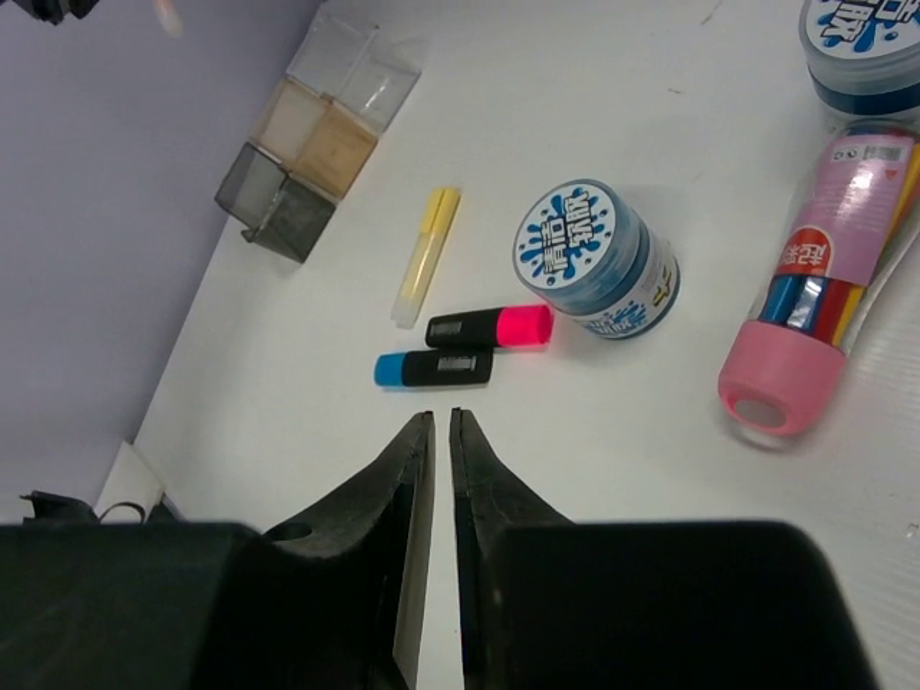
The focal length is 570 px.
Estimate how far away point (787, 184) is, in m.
0.29
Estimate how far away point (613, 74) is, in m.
0.39
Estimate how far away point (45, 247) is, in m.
0.69
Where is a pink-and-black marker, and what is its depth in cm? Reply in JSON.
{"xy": [506, 327], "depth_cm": 36.2}
